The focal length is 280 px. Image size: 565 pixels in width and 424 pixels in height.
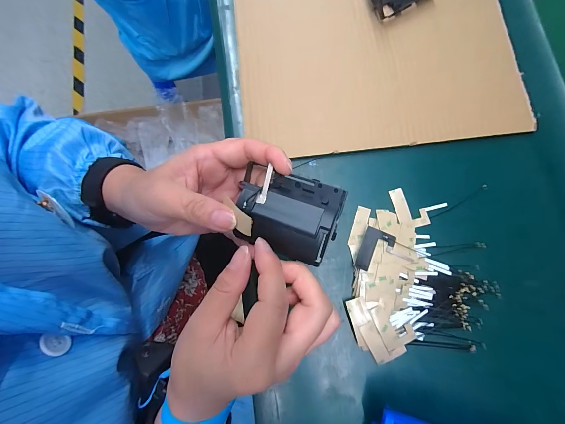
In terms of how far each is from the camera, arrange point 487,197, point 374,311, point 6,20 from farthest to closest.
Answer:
point 6,20
point 487,197
point 374,311

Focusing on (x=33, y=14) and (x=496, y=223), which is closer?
(x=496, y=223)

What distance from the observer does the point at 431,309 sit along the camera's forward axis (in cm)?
26.0

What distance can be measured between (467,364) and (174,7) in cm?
80.6

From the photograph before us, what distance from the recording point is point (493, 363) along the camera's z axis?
0.827 ft

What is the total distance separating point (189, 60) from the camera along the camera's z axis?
742mm

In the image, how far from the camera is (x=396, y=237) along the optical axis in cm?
26.8

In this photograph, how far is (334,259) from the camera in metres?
0.276

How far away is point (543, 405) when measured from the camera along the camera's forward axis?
0.250 m

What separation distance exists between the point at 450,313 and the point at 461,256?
5.5 centimetres

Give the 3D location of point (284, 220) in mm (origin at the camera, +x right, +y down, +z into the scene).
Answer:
(1, 5, 172)

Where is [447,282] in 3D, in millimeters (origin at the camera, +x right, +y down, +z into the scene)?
(155, 66, 264)

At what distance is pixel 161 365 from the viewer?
23.2cm

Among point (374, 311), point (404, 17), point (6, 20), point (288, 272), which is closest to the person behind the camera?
point (288, 272)

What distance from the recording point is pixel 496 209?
0.915 ft

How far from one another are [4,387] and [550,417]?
413 millimetres

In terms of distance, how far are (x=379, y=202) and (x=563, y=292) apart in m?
0.188

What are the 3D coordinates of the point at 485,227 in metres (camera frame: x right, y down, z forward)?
(0.200, 0.015, 0.275)

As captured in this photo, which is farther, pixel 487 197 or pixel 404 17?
pixel 404 17

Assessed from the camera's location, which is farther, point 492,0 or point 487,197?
point 492,0

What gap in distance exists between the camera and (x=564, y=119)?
0.282 meters

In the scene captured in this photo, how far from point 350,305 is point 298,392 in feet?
0.299

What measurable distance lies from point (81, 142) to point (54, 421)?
205mm
